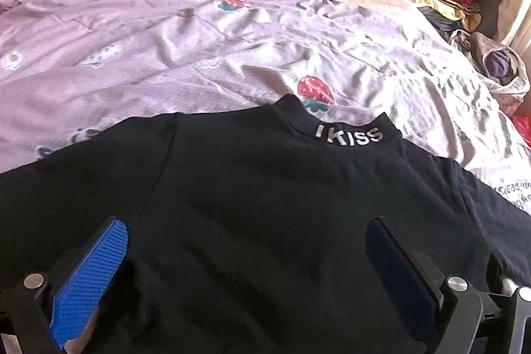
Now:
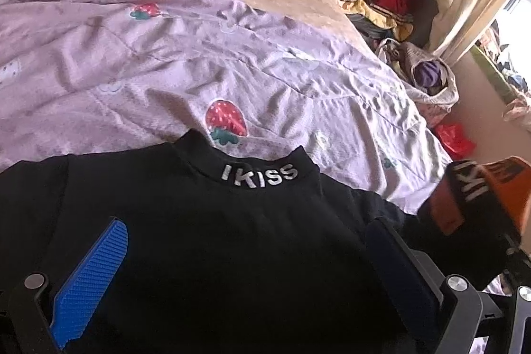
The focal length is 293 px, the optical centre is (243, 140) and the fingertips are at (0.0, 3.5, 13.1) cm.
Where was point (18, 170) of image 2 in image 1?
[129, 124]
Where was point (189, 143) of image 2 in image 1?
[286, 104]
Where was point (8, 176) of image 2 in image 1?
[119, 129]
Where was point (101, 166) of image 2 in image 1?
[208, 122]
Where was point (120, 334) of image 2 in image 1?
[221, 269]
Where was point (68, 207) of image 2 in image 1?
[177, 154]
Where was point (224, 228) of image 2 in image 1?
[320, 176]
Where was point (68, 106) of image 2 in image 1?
[171, 77]
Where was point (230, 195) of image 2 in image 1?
[324, 150]
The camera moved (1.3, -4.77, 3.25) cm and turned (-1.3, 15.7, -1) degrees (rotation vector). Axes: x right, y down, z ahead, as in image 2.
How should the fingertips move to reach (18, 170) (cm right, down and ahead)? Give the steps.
In image 1: (129, 124)
Lens distortion: too large to triangulate
Estimated depth ~ 18.8 cm
Right of the camera ~ -18.6 cm
Down from the camera ~ 2.5 cm
From the fingertips = (right, down, depth) - fingertips = (-18.6, 2.5, 18.8) - (0.0, 3.5, 13.1) = (-18.6, -1.0, 5.7) cm
Is that point where the fingertips would close? no
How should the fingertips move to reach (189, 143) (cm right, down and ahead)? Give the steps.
In image 1: (286, 104)
Lens distortion: small
Without the rotation = (286, 104) rotated by (1.3, -15.7, 1) degrees = (206, 97)
Parallax in y = 97 - 143 = -46 px
Pixels from centre = 97 - 140 = -43 px
Depth = (focal length * move down - pixels from centre * move ahead) / parallax = (293 * (-4.77) - (-43) * 3.25) / (-46) = (-1397.61 - (-139.75)) / (-46) = -1257.86 / (-46) = 27.3 cm
Right of the camera = (x - centre x) * depth / focal length = (189 - 243) * 27.3 / 293 = -5.0 cm
Down from the camera = (y - centre y) * depth / focal length = (143 - 140) * 27.3 / 293 = 0.3 cm
From the fingertips = (right, down, depth) - fingertips = (-5.0, 0.3, 27.3) - (0.0, 3.5, 13.1) = (-5.0, -3.2, 14.2) cm
Is that point where the fingertips would close? no
